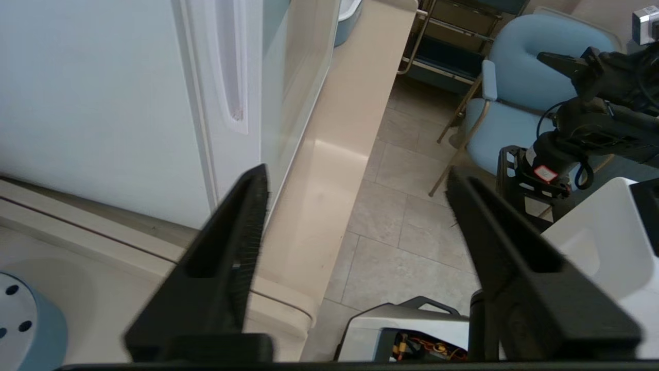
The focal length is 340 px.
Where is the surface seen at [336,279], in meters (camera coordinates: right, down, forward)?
(0.023, 0.375, 1.372)

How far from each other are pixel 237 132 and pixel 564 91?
1741mm

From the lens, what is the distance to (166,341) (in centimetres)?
6.6

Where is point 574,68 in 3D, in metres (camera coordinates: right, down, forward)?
(0.394, -0.193, 0.538)

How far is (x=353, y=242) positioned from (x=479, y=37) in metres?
1.50

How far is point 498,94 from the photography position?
1.60 meters

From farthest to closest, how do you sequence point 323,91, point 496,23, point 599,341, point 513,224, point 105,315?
point 496,23
point 323,91
point 105,315
point 513,224
point 599,341

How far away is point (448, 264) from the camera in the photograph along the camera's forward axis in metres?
1.55

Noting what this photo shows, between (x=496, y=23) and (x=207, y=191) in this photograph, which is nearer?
(x=207, y=191)

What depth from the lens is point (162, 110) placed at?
0.24 m

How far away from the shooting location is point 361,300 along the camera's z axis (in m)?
1.35

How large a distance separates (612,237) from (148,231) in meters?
0.49

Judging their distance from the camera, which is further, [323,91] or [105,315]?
[323,91]

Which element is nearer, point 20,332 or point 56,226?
point 20,332

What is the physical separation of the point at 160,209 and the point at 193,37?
218 millimetres

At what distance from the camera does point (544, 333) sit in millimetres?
75

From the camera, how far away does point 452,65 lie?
209.3cm

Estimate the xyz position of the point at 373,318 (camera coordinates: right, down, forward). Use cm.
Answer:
(13.5, 41.3, 105.8)

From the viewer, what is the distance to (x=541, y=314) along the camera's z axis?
0.249 feet

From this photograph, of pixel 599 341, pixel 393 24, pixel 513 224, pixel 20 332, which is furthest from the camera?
pixel 393 24

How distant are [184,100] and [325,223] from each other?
0.23 metres

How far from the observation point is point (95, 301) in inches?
12.44

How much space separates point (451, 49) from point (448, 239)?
4.154ft
